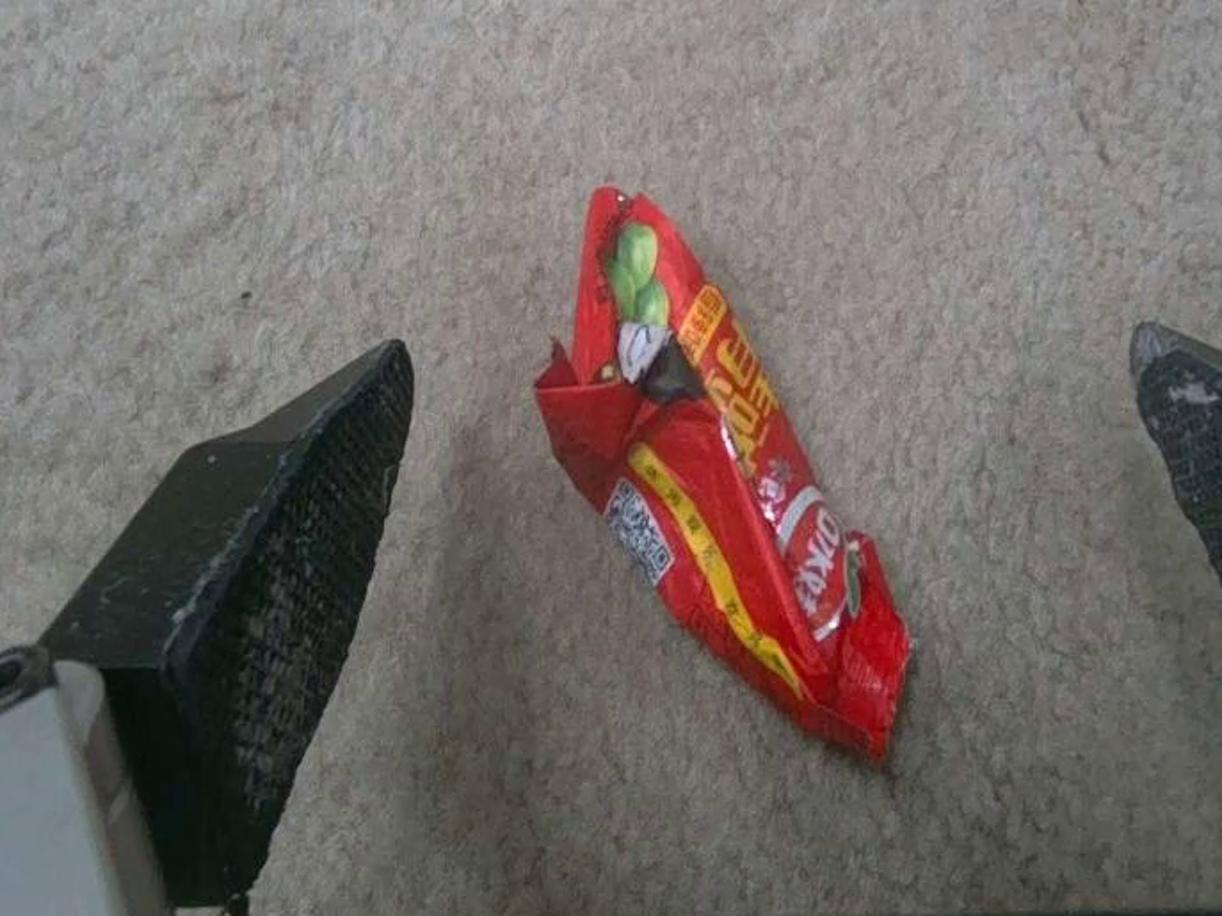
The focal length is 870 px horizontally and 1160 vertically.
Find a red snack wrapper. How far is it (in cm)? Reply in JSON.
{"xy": [721, 486], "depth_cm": 12.7}
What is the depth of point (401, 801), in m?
0.131
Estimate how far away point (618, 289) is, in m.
0.139
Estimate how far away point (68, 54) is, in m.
0.172
